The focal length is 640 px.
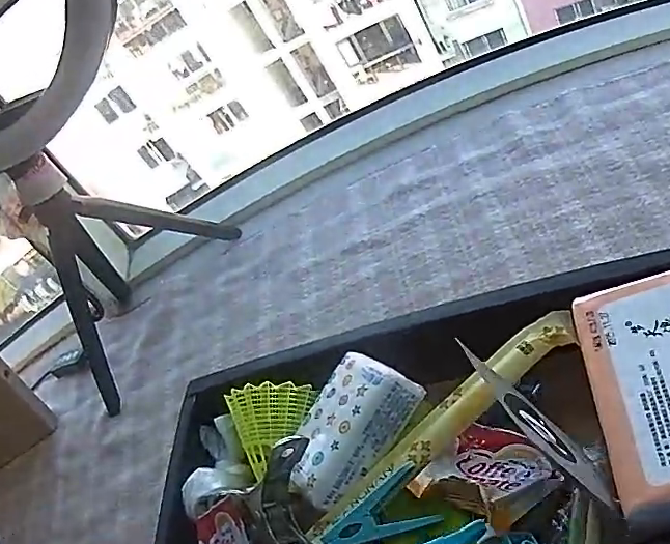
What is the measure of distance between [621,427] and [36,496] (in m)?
0.510

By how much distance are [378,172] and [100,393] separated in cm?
31.1

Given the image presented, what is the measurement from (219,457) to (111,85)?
0.361m

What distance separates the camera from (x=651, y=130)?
40.9cm

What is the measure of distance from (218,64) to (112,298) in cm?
24.3

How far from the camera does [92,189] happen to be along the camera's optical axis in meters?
0.610

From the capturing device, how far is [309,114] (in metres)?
0.578

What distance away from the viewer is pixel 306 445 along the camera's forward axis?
0.296m

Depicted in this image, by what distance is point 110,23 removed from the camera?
0.355 meters

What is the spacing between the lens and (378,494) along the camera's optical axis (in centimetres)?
26.4

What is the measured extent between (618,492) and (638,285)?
99 millimetres

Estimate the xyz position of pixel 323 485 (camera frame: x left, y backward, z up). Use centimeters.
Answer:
(0.8, -28.6, -9.7)

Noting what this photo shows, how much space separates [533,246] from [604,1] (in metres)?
0.276

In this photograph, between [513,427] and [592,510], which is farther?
[513,427]

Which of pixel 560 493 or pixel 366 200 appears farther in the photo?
pixel 366 200

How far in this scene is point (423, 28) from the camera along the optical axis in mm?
528

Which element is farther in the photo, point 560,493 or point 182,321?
point 182,321

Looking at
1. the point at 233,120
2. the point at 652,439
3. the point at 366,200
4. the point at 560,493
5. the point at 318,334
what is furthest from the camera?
the point at 233,120

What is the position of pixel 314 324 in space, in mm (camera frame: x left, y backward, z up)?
(14, -443, -36)

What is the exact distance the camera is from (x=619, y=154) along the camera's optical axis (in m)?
0.406

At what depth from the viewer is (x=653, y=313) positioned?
0.825ft

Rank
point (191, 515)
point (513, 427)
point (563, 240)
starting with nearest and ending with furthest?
point (513, 427) → point (191, 515) → point (563, 240)

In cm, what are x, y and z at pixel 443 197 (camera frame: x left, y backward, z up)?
(-7.7, -46.6, 5.5)
